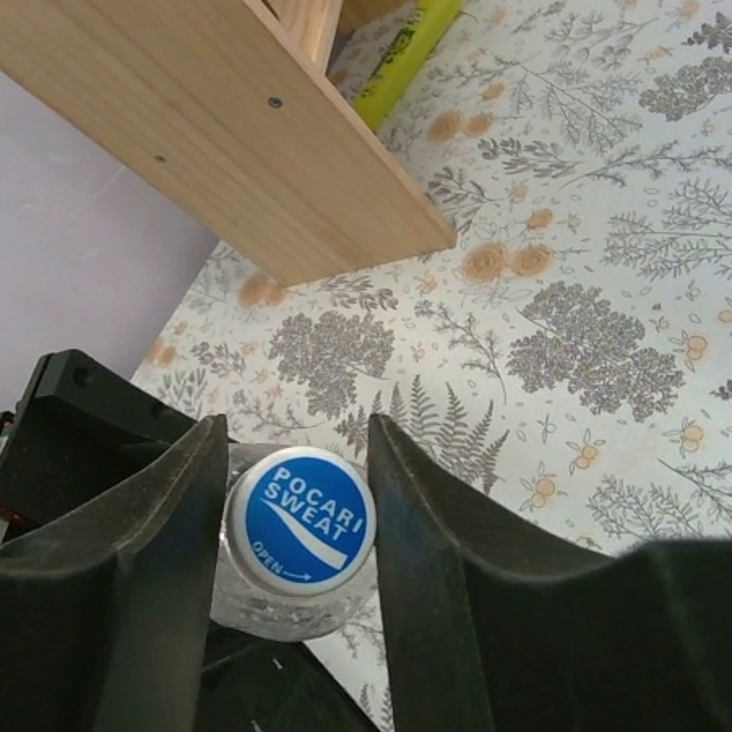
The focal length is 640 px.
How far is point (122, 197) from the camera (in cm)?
75.1
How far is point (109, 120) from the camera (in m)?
0.49
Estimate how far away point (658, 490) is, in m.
0.38
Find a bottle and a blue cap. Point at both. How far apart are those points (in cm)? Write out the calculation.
Bottle: pixel (296, 576), depth ~ 12.0 cm
Blue cap: pixel (304, 521), depth ~ 12.3 cm
Gap in the image plane ~ 1.0 cm
Depth gap = 12.3 - 12.0 = 0.3 cm
Distance = sqrt(gap in the image plane**2 + depth gap**2) = sqrt(1.0**2 + 0.3**2) = 1.0 cm
